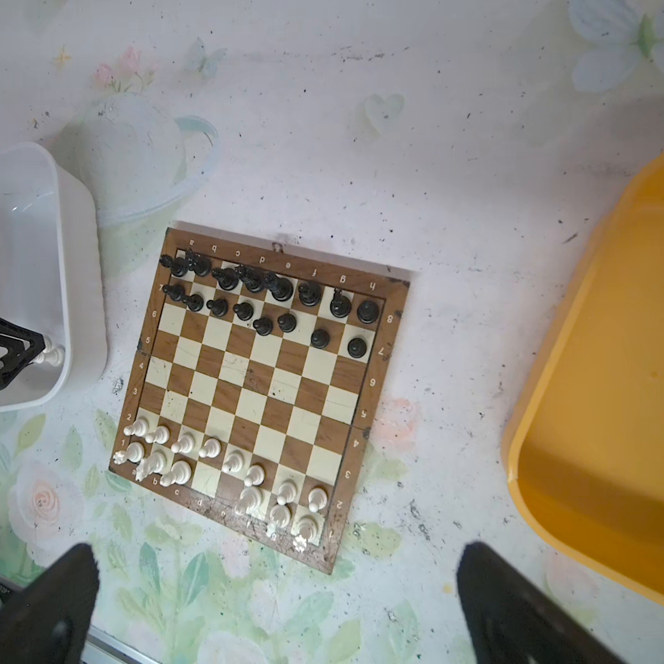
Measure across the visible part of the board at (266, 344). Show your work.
Real size ~ 24.5 cm
Opposite edges: (220, 523), (291, 247)
Apparent size = sqrt((291 - 220)**2 + (523 - 247)**2) = 285 px
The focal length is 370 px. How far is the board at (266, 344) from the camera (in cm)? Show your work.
Distance from the camera = focal length * real size / apparent size = 370 * 24.5 / 285 = 31.8 cm
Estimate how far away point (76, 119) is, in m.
0.433
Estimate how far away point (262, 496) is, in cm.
33.1
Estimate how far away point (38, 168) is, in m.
0.396
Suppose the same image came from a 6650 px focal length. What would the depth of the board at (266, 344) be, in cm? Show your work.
Distance from the camera = focal length * real size / apparent size = 6650 * 24.5 / 285 = 571.7 cm
